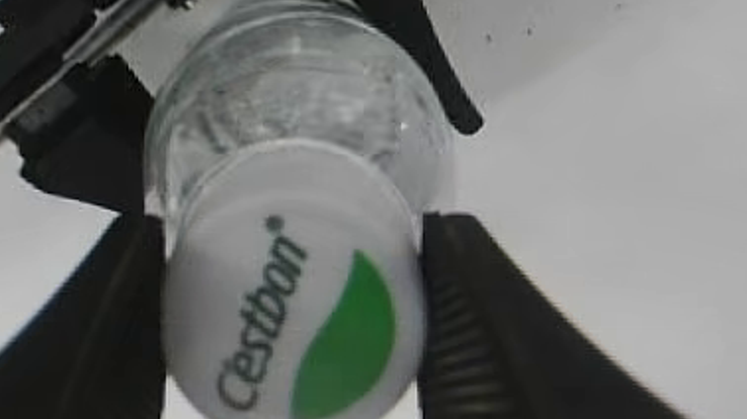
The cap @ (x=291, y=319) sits 1.7 centimeters from the gripper's fingertips.
